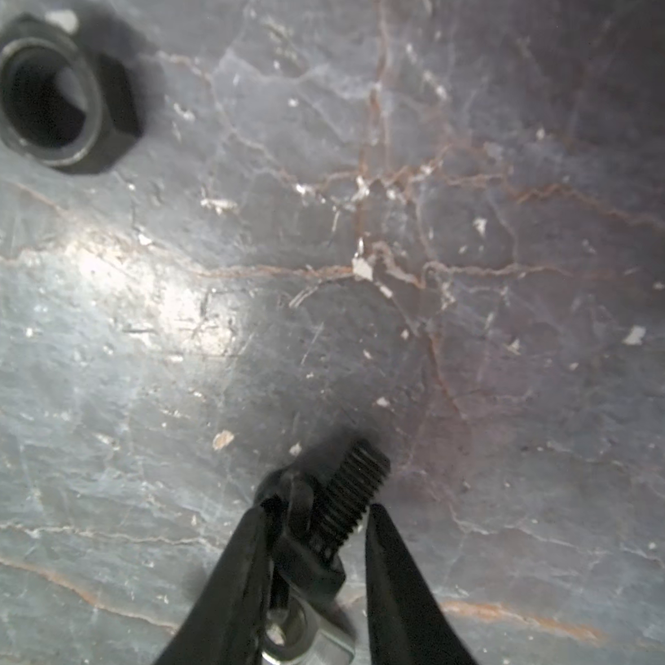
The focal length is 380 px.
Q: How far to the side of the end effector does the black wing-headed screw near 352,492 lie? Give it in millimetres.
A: 8 millimeters to the right.
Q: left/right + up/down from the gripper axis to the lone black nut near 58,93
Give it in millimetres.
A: 49 millimeters to the left, then 92 millimeters up.
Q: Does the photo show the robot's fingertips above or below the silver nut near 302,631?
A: Above.
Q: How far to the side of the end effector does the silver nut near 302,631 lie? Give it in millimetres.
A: 5 millimeters to the left.
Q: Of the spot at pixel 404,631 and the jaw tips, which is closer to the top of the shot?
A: The jaw tips.
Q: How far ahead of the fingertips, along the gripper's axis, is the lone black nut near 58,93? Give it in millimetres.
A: 17 millimeters.
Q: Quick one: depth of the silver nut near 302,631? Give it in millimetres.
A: 107 millimeters.
